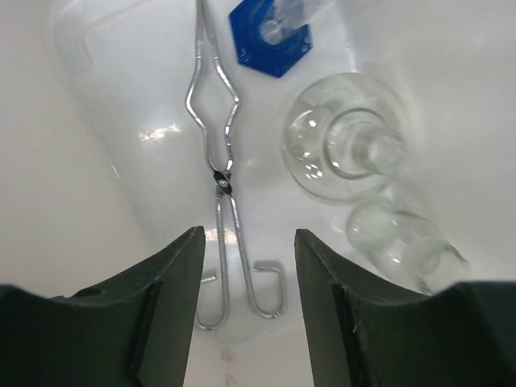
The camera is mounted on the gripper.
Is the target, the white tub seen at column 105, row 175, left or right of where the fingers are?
left
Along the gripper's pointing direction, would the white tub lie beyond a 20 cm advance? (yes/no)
no
